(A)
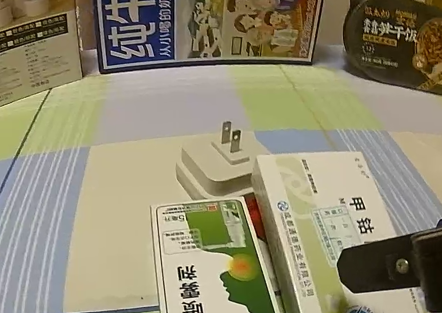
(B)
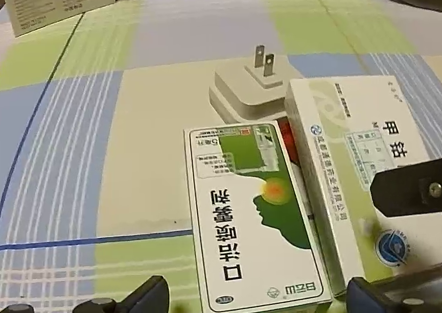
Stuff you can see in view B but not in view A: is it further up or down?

Down

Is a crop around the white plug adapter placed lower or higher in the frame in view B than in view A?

Higher

